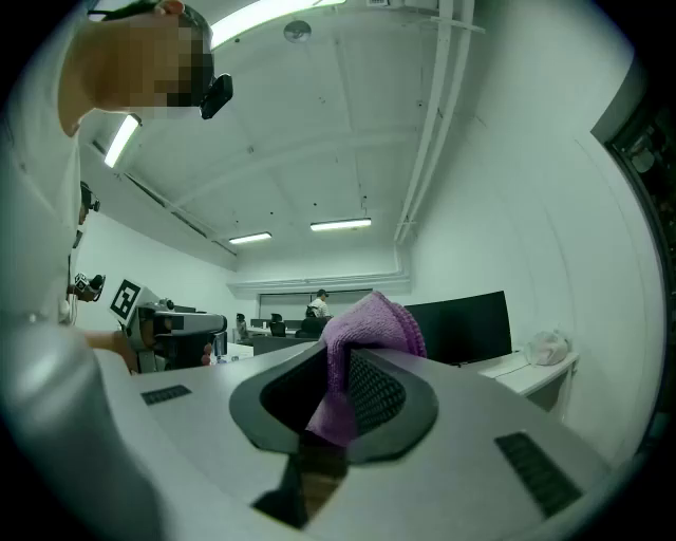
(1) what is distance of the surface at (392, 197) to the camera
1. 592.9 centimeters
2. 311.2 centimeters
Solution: 2.
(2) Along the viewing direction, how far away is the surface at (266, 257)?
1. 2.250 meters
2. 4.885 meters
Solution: 2.
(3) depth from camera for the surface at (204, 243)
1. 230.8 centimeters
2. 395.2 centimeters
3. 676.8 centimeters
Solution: 2.
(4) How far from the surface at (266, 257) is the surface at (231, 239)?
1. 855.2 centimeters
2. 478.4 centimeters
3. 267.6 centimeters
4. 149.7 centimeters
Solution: 4.
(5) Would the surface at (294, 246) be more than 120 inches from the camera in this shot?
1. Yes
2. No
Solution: 1.
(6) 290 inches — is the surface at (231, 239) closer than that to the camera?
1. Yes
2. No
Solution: 1.
